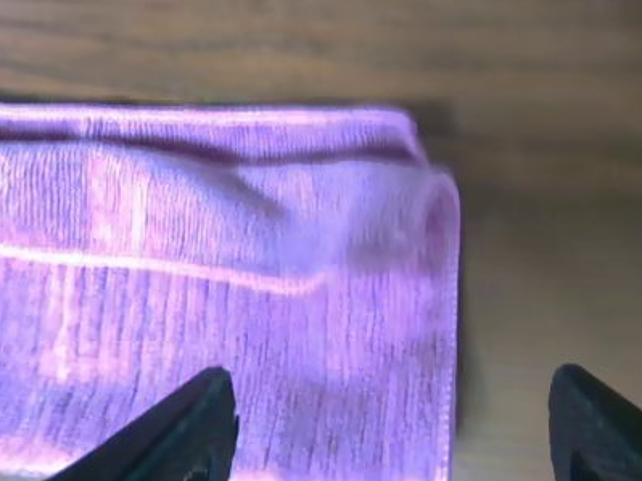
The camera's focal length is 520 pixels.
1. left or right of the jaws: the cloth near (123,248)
Going by the photo, left.
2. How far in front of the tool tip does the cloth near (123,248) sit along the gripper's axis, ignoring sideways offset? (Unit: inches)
Estimated 3.6 inches.
